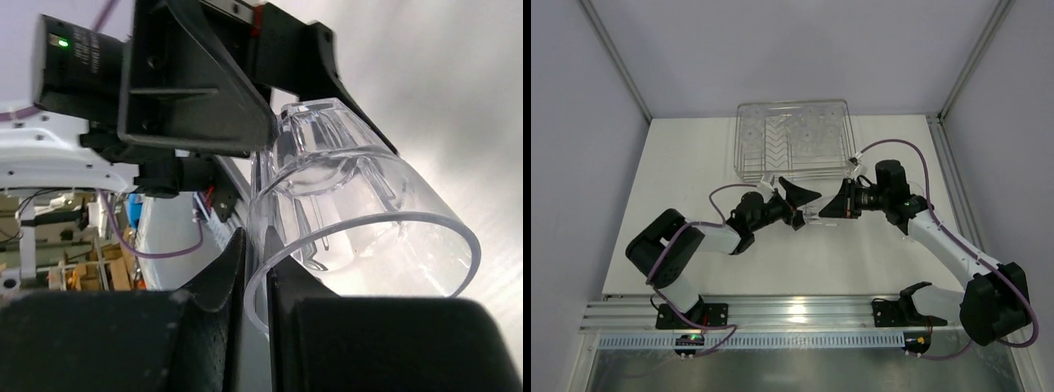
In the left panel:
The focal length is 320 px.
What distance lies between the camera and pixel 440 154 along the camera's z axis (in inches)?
9.99

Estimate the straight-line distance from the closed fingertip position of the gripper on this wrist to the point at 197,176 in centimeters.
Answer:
42.2

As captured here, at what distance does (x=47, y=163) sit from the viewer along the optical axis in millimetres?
396

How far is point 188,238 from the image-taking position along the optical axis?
0.694 metres

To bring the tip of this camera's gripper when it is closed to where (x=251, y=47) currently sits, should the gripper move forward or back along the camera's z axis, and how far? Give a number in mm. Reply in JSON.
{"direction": "forward", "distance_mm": 58}

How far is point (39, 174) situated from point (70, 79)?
269 millimetres

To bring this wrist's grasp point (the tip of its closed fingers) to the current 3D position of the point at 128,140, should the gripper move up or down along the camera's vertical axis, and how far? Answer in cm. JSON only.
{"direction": "up", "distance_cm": 4.5}

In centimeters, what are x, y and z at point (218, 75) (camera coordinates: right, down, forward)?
(-1.8, -4.8, 12.7)

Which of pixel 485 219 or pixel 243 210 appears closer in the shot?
pixel 485 219

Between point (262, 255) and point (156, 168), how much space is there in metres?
0.436

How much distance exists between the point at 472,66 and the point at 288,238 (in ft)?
0.742

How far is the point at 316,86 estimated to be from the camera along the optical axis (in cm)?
21.5

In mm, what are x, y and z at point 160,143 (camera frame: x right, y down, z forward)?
(-48, -25, 149)

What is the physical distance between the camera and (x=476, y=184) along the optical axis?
23.2cm

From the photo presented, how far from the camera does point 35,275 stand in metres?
0.767

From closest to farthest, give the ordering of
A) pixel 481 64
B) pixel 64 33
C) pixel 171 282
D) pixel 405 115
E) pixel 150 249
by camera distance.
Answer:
1. pixel 64 33
2. pixel 481 64
3. pixel 405 115
4. pixel 171 282
5. pixel 150 249

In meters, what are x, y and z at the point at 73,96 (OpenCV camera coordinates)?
(-0.124, -0.065, 0.208)

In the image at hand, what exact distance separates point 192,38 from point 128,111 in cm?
4.5

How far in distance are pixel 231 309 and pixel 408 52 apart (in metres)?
0.284

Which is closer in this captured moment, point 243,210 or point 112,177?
point 112,177

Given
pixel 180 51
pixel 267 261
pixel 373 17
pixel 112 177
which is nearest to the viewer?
pixel 267 261

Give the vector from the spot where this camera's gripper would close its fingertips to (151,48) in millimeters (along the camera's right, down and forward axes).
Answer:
(-51, -89, 4)

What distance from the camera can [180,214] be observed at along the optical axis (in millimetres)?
733

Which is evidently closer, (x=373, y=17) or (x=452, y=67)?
(x=452, y=67)

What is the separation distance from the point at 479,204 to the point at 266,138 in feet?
0.652

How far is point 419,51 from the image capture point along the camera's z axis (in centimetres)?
26.5

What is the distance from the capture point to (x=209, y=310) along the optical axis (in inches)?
1.73
